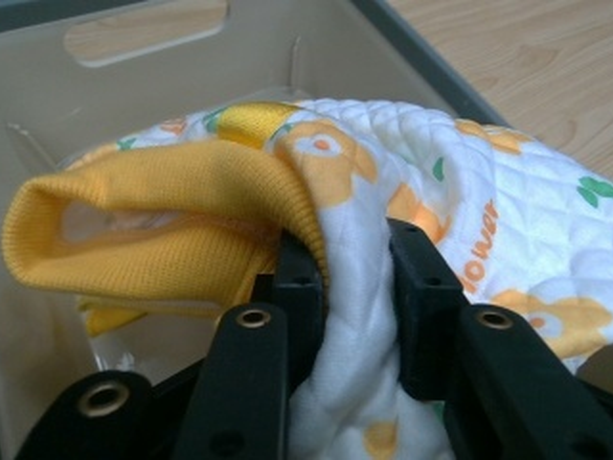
Tell me the distance from the viewpoint to the spot at 150,250. I need it in centimetres.
Answer: 11
Tell me the distance from the viewpoint to the yellow cuff @ 150,221. I need it in centimetres.
Answer: 12
Tell me the distance from the viewpoint to the spot at 152,106. I need it in centimetres.
Answer: 24
Tell me the distance from the viewpoint to the spot at 460,416. I need it in centimetres.
Answer: 7
Tell me the distance from the viewpoint to the spot at 14,81. I need it in centimetres.
Answer: 19
Tell me the distance from the viewpoint to the spot at 255,227. I need it in centimetres.
Answer: 11
Which one is more in the foreground, the spot at 512,22 or the spot at 504,317?
Answer: spot at 504,317
